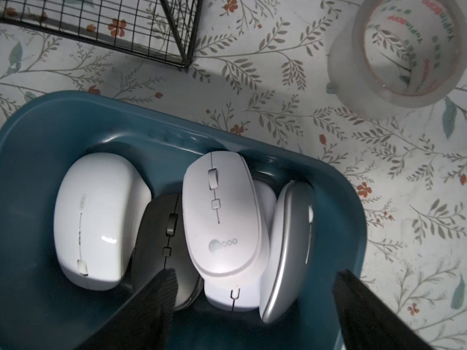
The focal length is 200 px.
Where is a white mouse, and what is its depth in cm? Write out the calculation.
Pixel: (103, 199)
Edge pixels: (73, 282), (119, 156)
Size in pixels = sqrt((119 - 73)**2 + (282 - 156)**2) = 134 px
True size ~ 10.7 cm
Depth = focal length * true size / size in pixels = 200 * 10.7 / 134 = 16.0 cm
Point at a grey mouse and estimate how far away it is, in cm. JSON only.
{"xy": [161, 252], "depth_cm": 16.4}
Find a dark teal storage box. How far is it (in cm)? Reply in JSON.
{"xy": [34, 312], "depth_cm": 14.6}
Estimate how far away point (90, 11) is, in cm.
18.7
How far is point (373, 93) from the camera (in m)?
0.163
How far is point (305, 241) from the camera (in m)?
0.162
